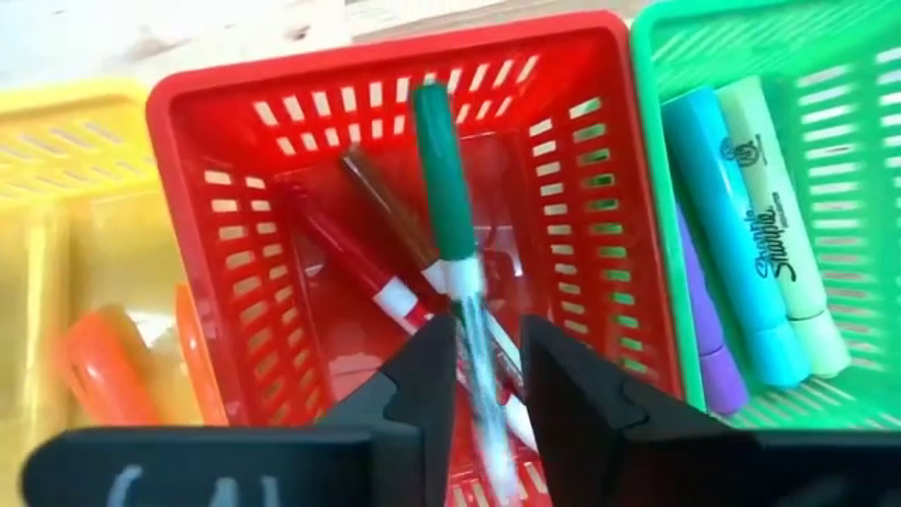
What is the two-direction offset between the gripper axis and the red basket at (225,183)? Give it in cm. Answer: left: 6.8 cm, up: 3.3 cm
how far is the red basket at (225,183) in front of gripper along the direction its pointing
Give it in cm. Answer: 1.8 cm
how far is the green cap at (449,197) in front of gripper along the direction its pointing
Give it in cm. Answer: 1.6 cm
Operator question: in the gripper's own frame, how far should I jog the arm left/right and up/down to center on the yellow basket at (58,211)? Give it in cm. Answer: left: 13.2 cm, up: 2.1 cm
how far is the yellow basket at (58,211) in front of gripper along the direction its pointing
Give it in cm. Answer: 3.8 cm
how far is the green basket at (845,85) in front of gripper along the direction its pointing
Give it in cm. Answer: 7.6 cm
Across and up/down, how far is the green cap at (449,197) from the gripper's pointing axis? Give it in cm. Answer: left: 1.1 cm, up: 3.0 cm
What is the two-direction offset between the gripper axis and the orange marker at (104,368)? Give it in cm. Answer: left: 12.0 cm, down: 2.6 cm
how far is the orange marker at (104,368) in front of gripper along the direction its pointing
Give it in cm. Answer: 2.4 cm
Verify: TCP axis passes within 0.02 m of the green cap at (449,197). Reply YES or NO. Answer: NO
